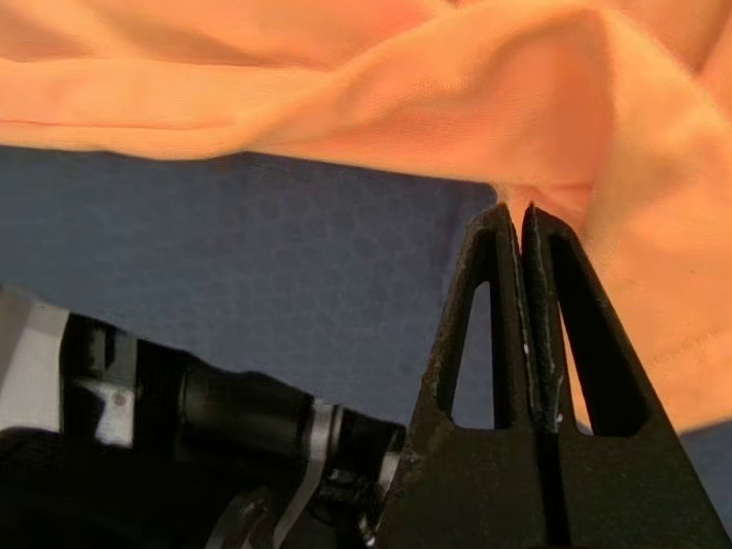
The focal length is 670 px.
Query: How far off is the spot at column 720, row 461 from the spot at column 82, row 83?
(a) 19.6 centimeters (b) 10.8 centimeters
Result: a
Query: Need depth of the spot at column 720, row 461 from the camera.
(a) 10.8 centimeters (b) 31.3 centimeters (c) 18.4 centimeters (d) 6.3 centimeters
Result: c
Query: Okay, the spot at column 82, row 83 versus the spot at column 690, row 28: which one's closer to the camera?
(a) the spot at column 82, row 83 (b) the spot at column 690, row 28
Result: b
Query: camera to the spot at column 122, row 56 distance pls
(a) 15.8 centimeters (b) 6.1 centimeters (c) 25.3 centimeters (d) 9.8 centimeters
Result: a
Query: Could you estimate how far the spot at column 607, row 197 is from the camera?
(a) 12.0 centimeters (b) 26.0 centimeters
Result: a
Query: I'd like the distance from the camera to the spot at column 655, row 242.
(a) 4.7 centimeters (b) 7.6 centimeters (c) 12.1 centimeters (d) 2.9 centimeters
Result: c
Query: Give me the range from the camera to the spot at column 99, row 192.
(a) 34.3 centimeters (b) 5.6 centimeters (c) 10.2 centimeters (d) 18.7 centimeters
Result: d
